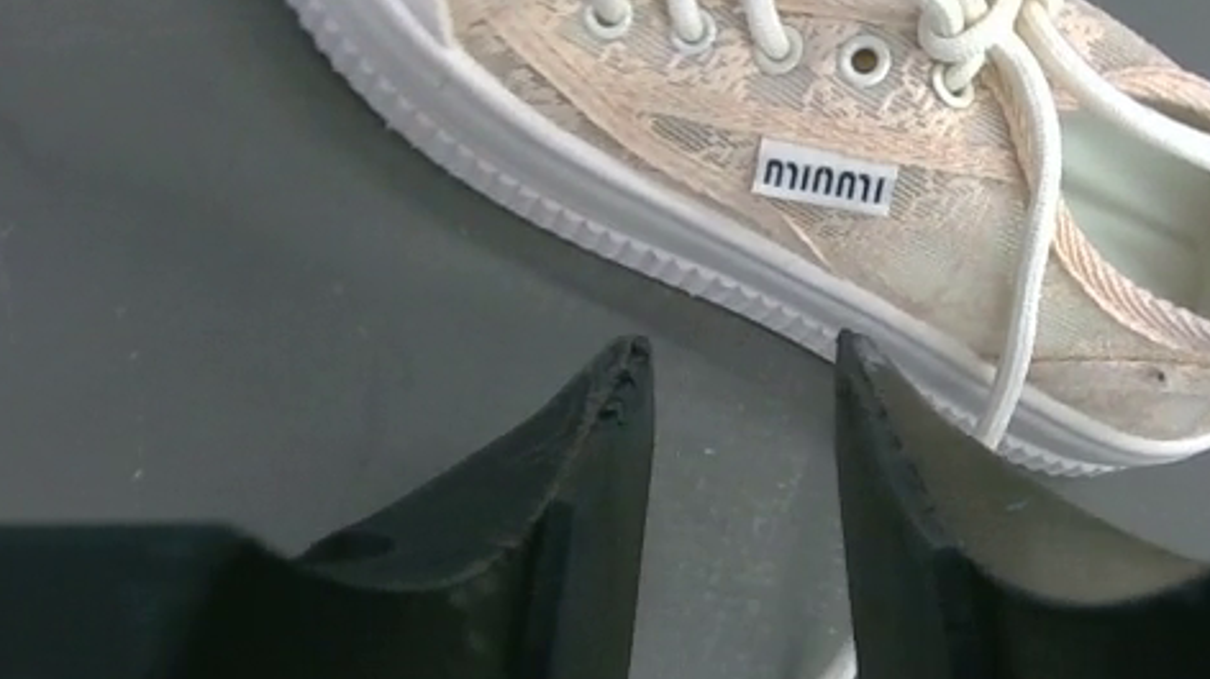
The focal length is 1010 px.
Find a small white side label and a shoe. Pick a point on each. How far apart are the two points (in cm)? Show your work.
Small white side label: at (790, 172), depth ≈ 17.7 cm
Shoe: at (747, 70), depth ≈ 17.9 cm
Offset in the image plane ≈ 2.0 cm
Depth offset = 17.9 − 17.7 = 0.2 cm
Straight-line distance = √(offset in the image plane² + depth offset²) = √(2.0² + 0.2²) = 2.0 cm
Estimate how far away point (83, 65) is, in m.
0.203
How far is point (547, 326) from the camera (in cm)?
22.1
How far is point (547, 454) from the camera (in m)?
0.098
